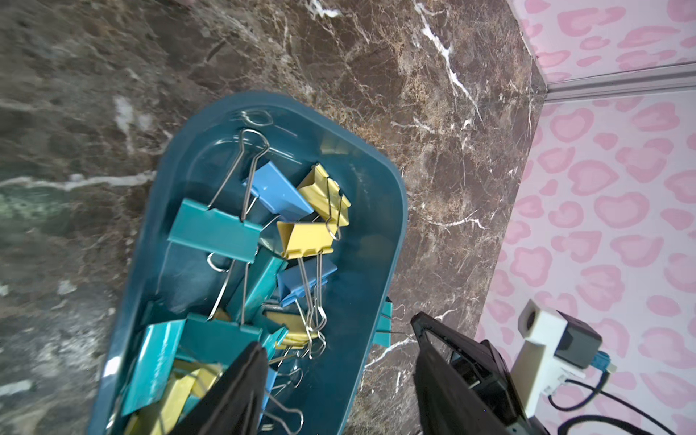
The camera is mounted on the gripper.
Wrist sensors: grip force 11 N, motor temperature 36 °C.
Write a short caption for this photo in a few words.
Colourful binder clips in a bin
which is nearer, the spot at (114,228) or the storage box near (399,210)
the spot at (114,228)
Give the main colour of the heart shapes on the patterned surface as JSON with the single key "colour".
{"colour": "pink"}
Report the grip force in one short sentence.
The grip force is 11 N.
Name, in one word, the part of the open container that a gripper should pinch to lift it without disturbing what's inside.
Rim
